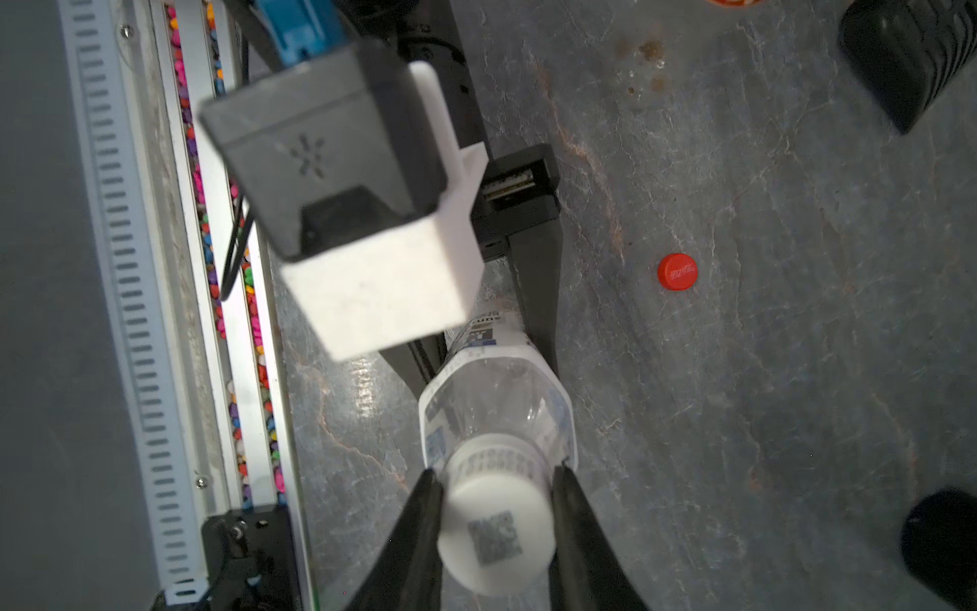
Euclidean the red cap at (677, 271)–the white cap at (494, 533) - 10.3 in.
